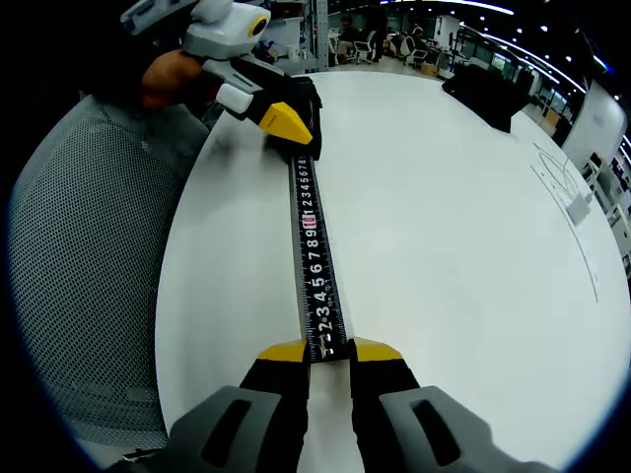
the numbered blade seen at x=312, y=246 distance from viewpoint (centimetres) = 14.8
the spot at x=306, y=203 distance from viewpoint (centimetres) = 17.0
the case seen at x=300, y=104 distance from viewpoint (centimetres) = 16.8
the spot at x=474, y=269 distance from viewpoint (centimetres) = 14.6
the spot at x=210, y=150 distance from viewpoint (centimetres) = 25.0
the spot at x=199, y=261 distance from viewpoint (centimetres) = 15.9
